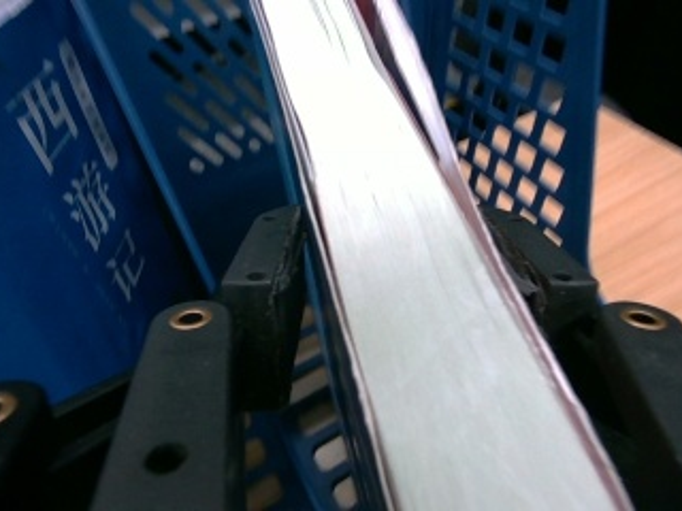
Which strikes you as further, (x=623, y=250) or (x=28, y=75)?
(x=623, y=250)

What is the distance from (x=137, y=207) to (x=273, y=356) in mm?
138

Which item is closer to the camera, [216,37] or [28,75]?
[28,75]

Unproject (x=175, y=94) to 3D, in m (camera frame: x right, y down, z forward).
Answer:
(-0.075, -0.073, 0.213)

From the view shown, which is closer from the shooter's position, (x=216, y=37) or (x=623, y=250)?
(x=216, y=37)

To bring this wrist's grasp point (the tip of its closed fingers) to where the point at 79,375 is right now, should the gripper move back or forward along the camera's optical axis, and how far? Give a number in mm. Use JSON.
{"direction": "forward", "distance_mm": 35}

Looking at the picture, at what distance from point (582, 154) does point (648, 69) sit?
118.6 centimetres

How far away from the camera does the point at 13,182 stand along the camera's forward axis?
122mm

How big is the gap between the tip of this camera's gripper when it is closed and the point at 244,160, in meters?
0.165

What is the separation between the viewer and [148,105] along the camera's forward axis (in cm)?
20.9

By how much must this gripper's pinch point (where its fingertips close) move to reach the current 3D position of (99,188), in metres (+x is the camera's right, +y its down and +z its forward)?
(-0.093, -0.019, 0.057)

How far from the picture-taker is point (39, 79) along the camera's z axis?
0.131 m

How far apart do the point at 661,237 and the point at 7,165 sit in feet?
1.408

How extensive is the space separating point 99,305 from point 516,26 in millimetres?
207

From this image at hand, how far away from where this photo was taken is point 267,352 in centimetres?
8.1

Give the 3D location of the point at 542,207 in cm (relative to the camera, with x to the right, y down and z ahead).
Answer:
(10.5, -2.5, 23.6)

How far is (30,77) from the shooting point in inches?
5.02

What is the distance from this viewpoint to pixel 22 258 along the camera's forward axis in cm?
12.3

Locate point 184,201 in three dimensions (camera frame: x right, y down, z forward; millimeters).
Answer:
(-83, -29, 247)

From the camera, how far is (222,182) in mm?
254

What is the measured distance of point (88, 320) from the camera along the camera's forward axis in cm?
15.4

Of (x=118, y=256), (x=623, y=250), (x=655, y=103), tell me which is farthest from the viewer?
(x=655, y=103)

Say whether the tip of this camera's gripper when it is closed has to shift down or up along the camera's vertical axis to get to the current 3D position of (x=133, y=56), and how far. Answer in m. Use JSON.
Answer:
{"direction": "up", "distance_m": 0.078}

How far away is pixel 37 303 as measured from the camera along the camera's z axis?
0.419 feet

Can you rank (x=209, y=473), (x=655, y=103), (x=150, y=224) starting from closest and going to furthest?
(x=209, y=473), (x=150, y=224), (x=655, y=103)

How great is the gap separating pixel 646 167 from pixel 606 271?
0.148m

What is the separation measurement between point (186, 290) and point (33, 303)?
0.394ft
